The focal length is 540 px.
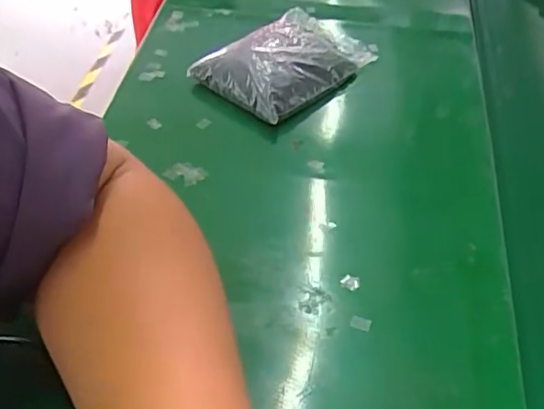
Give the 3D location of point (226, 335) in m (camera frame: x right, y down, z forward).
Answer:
(-0.023, 0.067, 0.273)

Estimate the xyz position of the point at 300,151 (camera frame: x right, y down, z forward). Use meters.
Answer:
(0.025, -0.045, 0.469)

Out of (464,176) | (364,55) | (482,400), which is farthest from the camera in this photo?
(364,55)

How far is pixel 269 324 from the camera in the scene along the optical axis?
0.348 m

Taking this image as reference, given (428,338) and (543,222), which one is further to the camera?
(543,222)

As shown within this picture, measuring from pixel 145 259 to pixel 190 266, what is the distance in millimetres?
22

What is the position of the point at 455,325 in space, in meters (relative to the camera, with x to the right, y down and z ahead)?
(0.120, 0.079, 0.345)

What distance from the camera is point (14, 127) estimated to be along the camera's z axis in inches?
9.59

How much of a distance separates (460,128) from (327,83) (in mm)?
127

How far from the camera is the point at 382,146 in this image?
0.469 meters

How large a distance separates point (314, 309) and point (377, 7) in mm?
409

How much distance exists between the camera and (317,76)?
500 mm

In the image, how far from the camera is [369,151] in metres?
0.469

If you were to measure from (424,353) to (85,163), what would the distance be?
23.0 cm

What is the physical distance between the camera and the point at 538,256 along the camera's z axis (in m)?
0.469

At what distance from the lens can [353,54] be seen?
54.8 centimetres

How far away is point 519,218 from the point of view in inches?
18.79

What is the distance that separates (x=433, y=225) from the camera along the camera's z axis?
0.395m

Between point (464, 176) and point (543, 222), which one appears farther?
point (543, 222)

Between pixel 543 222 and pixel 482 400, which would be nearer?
pixel 482 400

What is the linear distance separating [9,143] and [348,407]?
228mm

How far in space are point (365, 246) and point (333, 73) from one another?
0.649 ft

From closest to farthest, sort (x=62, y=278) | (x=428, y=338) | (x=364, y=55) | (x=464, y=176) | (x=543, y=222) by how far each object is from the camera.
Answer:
(x=62, y=278)
(x=428, y=338)
(x=464, y=176)
(x=543, y=222)
(x=364, y=55)
